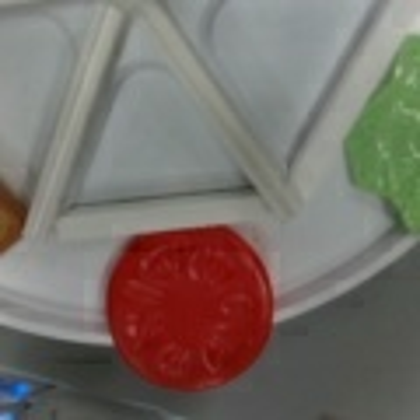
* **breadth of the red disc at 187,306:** 6.2 cm
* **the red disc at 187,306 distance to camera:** 20.4 cm
